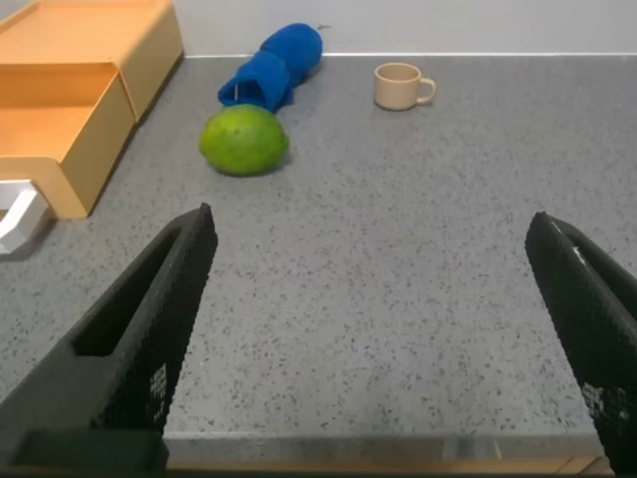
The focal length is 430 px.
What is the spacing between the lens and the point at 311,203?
1.305ft

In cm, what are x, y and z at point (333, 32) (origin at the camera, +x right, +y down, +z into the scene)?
(2.3, -29.8, 62.3)

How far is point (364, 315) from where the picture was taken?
1.006 ft

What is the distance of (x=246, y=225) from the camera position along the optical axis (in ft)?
1.252

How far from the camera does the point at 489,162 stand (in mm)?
434

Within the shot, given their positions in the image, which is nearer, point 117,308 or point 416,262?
point 117,308

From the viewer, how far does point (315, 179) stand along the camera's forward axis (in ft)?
1.394

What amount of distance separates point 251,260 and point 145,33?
351 mm

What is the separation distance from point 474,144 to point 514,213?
0.377 ft

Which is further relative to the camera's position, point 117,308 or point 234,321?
point 234,321

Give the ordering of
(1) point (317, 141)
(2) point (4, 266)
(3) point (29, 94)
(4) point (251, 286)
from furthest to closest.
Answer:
(3) point (29, 94)
(1) point (317, 141)
(2) point (4, 266)
(4) point (251, 286)

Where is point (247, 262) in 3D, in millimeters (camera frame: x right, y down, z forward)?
(-57, 19, 350)

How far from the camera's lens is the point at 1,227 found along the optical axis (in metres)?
0.343

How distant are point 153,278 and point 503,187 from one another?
1.243 ft

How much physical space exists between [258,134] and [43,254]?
208 millimetres

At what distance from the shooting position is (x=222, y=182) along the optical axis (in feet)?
1.401

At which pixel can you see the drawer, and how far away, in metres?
[9, 120], 0.512 metres

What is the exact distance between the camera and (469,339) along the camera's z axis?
0.946ft
